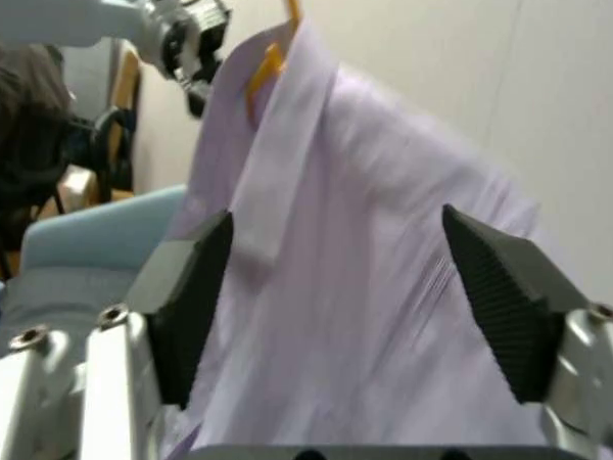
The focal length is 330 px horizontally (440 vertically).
Give me the range from the camera to point (x=102, y=300). Answer in centimetres.
106.0 centimetres
Which of point (x=130, y=124) or point (x=415, y=16) is the shorter distance from the camera?
point (x=415, y=16)
Point (x=519, y=142): less than 30 centimetres from camera? True or false?
false
How far is point (x=130, y=124) located from point (x=415, y=16), in centimetres?
260.3 centimetres
Depth of point (x=101, y=148) from the viewer, in centimetres?
240.2 centimetres
In this image, is point (x=514, y=134) over 30 centimetres away from the camera? True or false?
true
i need the depth for point (x=412, y=89)
Answer in centimetres.
74.6 centimetres
